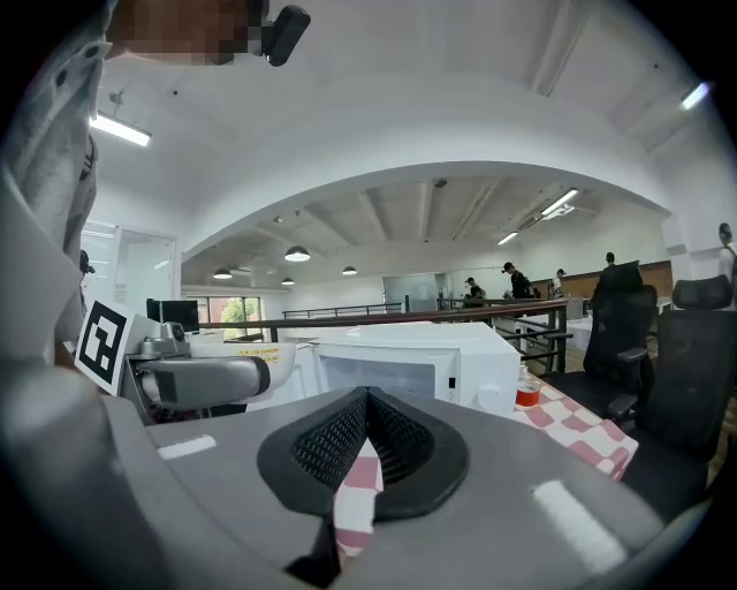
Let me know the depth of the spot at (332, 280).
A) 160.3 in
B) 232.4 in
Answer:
B
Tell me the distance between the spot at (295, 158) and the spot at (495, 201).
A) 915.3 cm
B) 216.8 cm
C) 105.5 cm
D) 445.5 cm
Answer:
D
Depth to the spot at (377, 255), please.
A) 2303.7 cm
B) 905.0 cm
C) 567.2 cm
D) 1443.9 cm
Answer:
C
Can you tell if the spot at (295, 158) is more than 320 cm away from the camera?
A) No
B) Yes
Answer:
A
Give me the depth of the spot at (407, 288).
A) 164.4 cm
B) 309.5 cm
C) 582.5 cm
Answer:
C
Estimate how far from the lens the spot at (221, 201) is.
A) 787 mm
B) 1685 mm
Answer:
B
